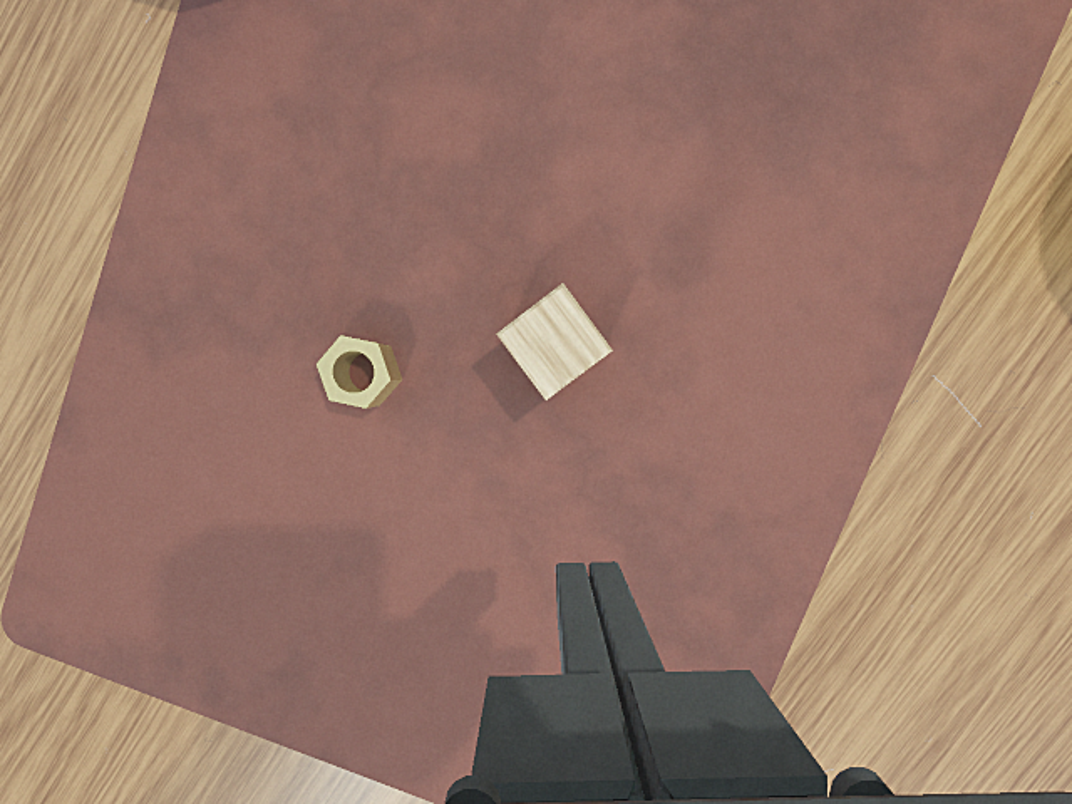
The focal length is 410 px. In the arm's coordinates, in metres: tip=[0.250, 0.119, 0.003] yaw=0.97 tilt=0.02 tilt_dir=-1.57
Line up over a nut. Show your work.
Nut: pixel (340, 372)
Where the gripper would land: (569, 494)
Error right in the image ≈ -0.091 m
Error up in the image ≈ 0.054 m
Image right, in the arm's axes = (cos(yaw), sin(yaw)) = (cos(0.97), sin(0.97)) = (0.565, 0.825)
Image up, in the arm's axes = (-sin(yaw), cos(yaw)) = (-0.825, 0.565)
Move = error right * image right + error up * image up = -0.091 * (0.565, 0.825) + 0.054 * (-0.825, 0.565) = (-0.096, -0.045) m
Target = tip + move = (0.250, 0.119) + (-0.096, -0.045) = (0.154, 0.074) m
Length of the move = sqrt((-0.096)^2 + (-0.045)^2) = 0.106 m
Lined up before the move (within 0.02 m)? 0.106 >= 0.02, so no
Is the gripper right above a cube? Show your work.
Cube: pixel (555, 342)
Where the gripper would land: (569, 494)
Error right in the image ≈ -0.005 m
Error up in the image ≈ 0.061 m
Image right, in the arm's axes = (cos(yaw), sin(yaw)) = (cos(0.97), sin(0.97)) = (0.565, 0.825)
Image up, in the arm's axes = (-sin(yaw), cos(yaw)) = (-0.825, 0.565)
Move = error right * image right + error up * image up = -0.005 * (0.565, 0.825) + 0.061 * (-0.825, 0.565) = (-0.053, 0.030) m
Target = tip + move = (0.250, 0.119) + (-0.053, 0.030) = (0.197, 0.149) m
Length of the move = sqrt((-0.053)^2 + 0.030^2) = 0.061 m
Lined up (within 0.02 m)? 0.061 >= 0.02, so no
